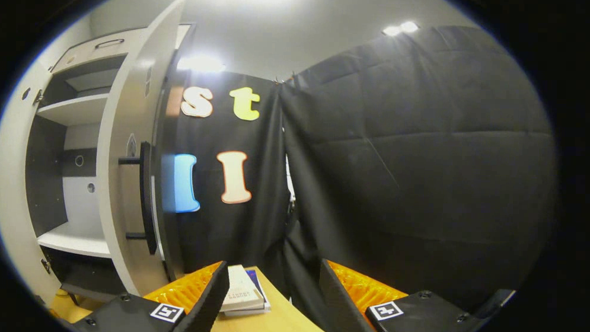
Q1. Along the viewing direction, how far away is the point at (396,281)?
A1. 47.6 cm

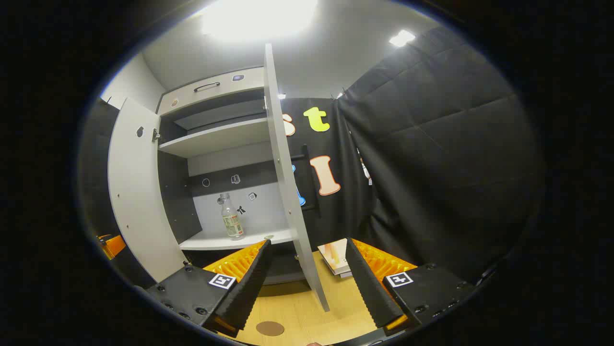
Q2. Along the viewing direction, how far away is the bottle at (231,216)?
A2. 46.7 cm

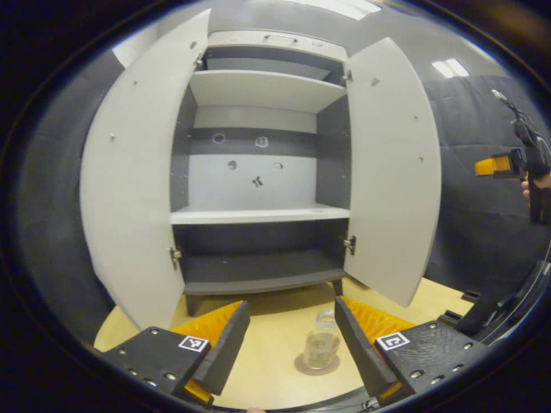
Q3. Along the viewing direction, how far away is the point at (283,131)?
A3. 72.3 cm

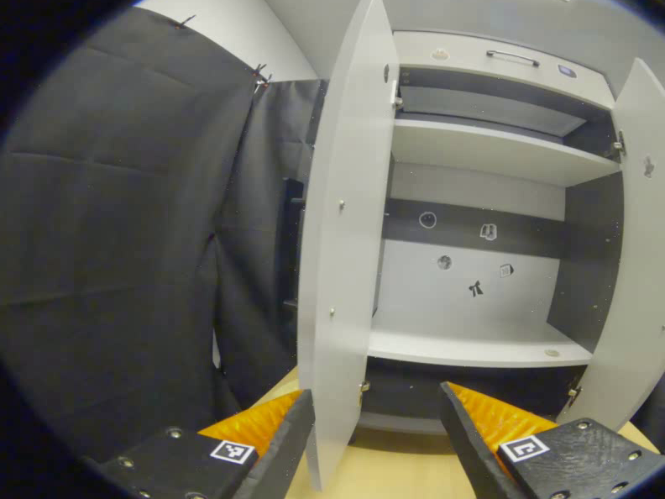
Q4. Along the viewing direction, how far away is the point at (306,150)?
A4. 110.7 cm

